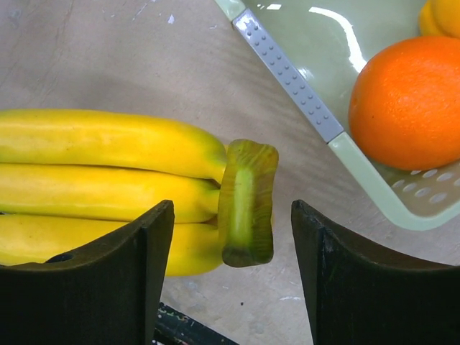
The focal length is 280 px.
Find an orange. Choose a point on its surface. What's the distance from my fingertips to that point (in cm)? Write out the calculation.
Where the fingertips would meet: at (232, 206), depth ≈ 15.0 cm
Orange: at (405, 109), depth ≈ 14.7 cm
Forward = object depth - fingertip depth = 14.7 - 15.0 = -0.3 cm
Right of the fingertips ≈ 9.1 cm
Down from the fingertips ≈ -5.1 cm
Total distance = √(forward² + right² + down²) = √((-0.3)² + 9.1² + (-5.1)²) = 10.4 cm
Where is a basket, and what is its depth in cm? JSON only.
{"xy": [328, 37], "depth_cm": 21.1}
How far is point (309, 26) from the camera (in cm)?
21.3
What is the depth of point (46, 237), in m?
0.16
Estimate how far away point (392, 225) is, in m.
0.22
